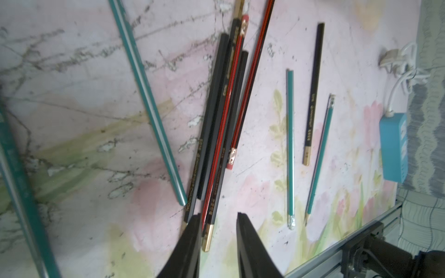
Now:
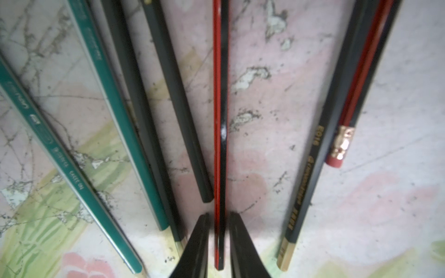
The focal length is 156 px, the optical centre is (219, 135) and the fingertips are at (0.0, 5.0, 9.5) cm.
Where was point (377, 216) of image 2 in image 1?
[251, 201]
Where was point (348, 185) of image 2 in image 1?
[239, 183]
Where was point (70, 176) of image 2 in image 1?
[17, 181]
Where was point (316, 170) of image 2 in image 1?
[222, 172]
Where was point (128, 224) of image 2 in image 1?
[65, 242]
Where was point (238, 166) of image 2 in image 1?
[186, 172]
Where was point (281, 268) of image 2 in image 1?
[206, 249]
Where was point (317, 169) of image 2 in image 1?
[223, 171]
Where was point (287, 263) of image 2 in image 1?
[209, 244]
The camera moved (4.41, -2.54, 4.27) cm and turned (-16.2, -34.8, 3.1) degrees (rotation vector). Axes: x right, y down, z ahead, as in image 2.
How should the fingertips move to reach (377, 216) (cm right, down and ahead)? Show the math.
Same point in image 1: (251, 201)
Lens distortion: small
Corrected for the turn = (251, 201) rotated by (16.2, 34.8, -3.1) degrees = (377, 162)
Disparity in y = 162 − 216 = -54 px
Pixels from centre = 162 − 135 = 27 px
Depth = (focal length × move down − pixels from centre × move ahead) ÷ disparity = (156 × (-2.54) − 27 × 4.27) ÷ (-54) = (-396.24 − 115.29) ÷ (-54) = -511.53 ÷ (-54) = 9.5 cm
Right of the camera ≈ 9.6 cm
Down from the camera ≈ 4.6 cm
From the fingertips = (right, down, depth) − fingertips = (9.6, 4.6, 9.5) − (0.0, 5.0, 9.5) = (9.6, -0.4, 0.0) cm
Between the fingers? no
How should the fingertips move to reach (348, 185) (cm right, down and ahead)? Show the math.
Same point in image 1: (239, 183)
Lens distortion: small
Corrected for the turn = (239, 183) rotated by (16.2, 34.8, -3.1) degrees = (358, 139)
Disparity in y = 139 − 185 = -46 px
Pixels from centre = 139 − 135 = 4 px
Depth = (focal length × move down − pixels from centre × move ahead) ÷ disparity = (156 × (-2.54) − 4 × 4.27) ÷ (-46) = (-396.24 − 17.08) ÷ (-46) = -413.32 ÷ (-46) = 9.0 cm
Right of the camera ≈ 7.4 cm
Down from the camera ≈ 2.7 cm
From the fingertips = (right, down, depth) − fingertips = (7.4, 2.7, 9.0) − (0.0, 5.0, 9.5) = (7.4, -2.3, -0.5) cm
Between the fingers? no
